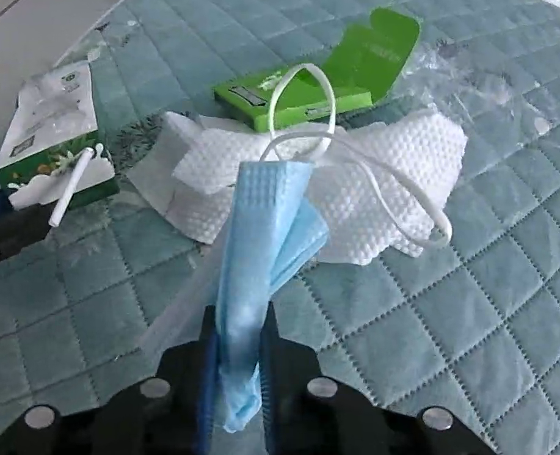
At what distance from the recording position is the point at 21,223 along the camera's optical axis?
0.131 metres

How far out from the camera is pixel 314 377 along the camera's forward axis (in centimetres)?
8.3

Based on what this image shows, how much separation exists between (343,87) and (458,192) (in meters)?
0.089

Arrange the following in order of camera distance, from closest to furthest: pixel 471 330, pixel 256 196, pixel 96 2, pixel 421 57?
pixel 256 196
pixel 471 330
pixel 421 57
pixel 96 2

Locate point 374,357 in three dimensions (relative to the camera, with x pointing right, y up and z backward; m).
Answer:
(0.042, -0.056, -0.153)

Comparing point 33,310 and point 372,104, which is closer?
point 33,310

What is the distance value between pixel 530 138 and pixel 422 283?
144 mm

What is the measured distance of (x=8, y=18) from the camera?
60.53 inches

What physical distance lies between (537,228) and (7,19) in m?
2.554

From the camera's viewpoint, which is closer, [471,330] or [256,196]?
[256,196]

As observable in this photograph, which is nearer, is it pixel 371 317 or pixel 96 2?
pixel 371 317

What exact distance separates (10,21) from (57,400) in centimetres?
236.2

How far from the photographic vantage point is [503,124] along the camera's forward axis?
0.716ft

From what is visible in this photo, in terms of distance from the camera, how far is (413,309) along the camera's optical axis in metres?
0.163

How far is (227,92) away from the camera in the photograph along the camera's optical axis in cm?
20.8

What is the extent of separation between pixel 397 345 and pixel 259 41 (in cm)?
23.9

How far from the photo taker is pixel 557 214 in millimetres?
182

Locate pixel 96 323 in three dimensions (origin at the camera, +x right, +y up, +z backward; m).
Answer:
(-0.090, -0.048, -0.165)

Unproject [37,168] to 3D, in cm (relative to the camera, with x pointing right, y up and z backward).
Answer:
(-10.8, 2.7, -14.2)

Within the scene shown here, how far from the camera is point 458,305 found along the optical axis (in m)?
0.162

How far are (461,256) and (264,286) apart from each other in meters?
0.115

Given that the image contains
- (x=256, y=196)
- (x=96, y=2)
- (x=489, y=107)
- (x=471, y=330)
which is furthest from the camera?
(x=96, y=2)

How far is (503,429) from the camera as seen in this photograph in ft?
0.428
